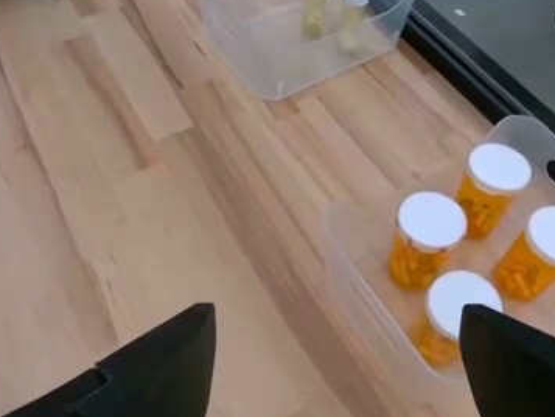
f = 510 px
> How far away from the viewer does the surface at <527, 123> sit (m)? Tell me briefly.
0.372 m.
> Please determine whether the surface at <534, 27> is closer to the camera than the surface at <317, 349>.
no
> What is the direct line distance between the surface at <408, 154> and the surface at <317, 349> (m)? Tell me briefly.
Estimated: 0.205 m.
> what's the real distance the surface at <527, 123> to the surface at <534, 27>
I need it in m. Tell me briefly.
My estimate is 1.998 m.
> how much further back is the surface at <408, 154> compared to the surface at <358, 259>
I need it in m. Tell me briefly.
My estimate is 0.064 m.
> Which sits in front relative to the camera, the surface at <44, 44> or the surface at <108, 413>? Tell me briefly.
The surface at <108, 413> is closer.
